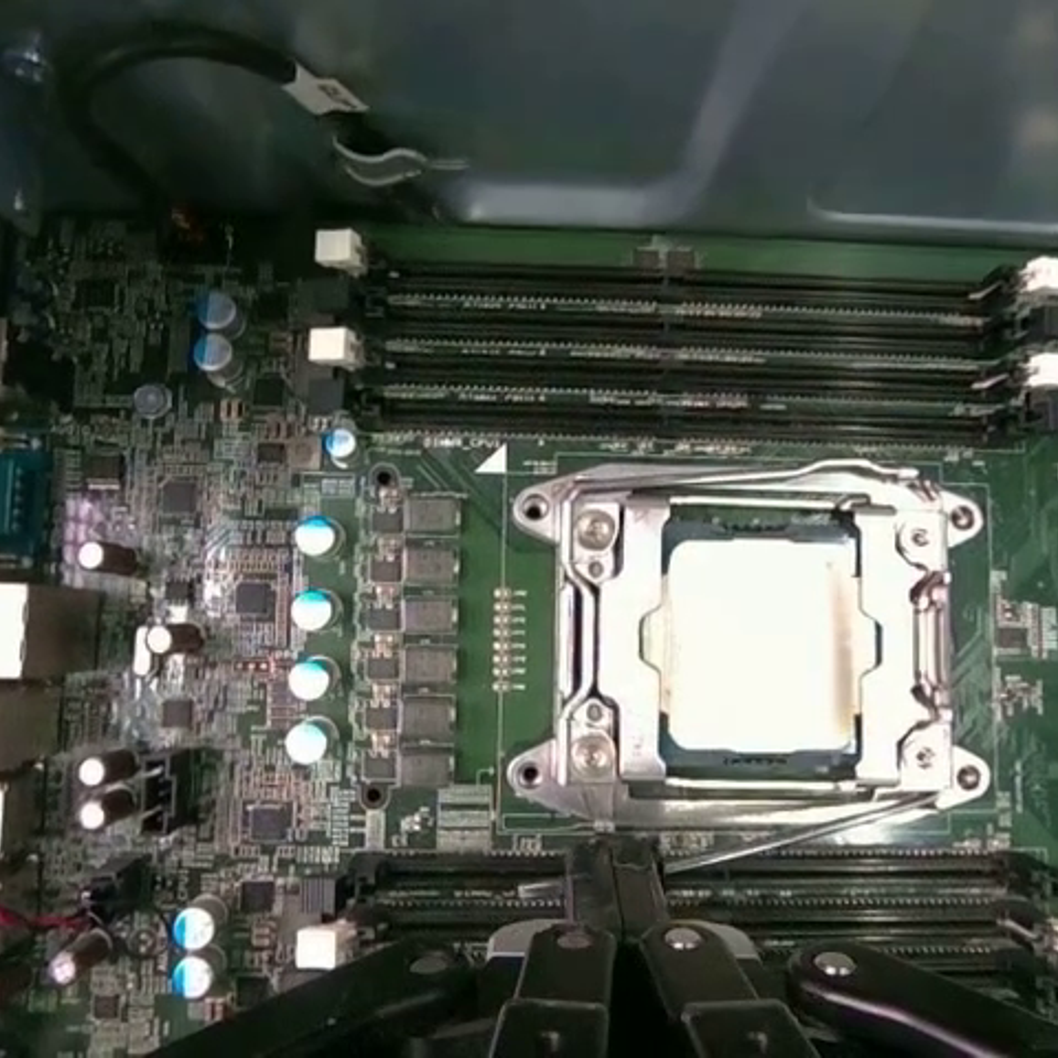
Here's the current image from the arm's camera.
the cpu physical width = 4.9 centimetres.
